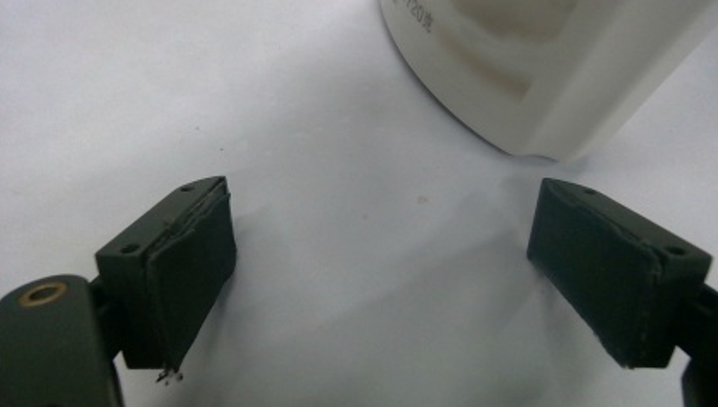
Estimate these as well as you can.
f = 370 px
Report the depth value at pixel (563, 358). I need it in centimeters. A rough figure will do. 10 centimeters
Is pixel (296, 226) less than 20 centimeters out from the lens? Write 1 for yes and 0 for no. 1
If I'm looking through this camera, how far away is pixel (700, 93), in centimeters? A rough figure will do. 13 centimeters
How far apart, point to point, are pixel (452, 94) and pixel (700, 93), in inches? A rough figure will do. 4 inches
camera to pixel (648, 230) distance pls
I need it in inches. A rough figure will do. 3 inches
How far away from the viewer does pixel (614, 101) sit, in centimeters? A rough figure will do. 9 centimeters
